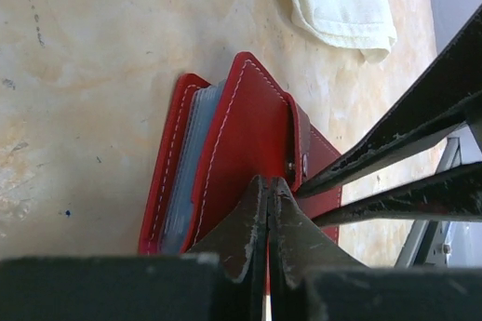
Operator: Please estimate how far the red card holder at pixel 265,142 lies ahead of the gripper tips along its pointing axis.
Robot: 1.5 centimeters.
